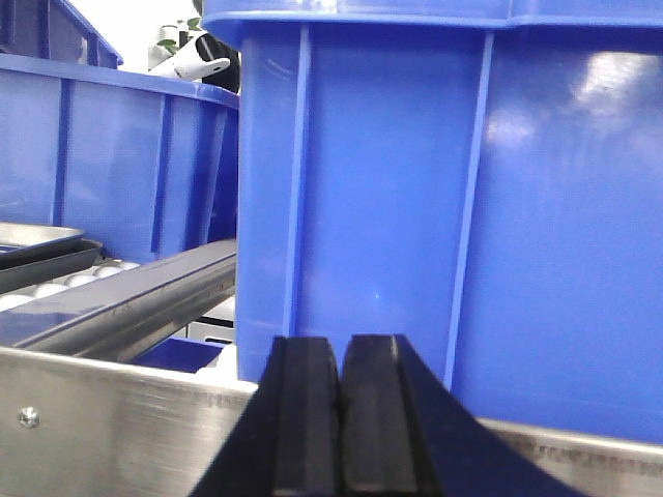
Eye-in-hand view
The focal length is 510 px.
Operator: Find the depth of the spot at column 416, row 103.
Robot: ~0.196 meters
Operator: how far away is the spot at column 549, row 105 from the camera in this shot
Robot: ~0.186 meters
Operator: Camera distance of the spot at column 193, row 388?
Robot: ~0.214 meters
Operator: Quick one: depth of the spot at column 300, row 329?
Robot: ~0.223 meters
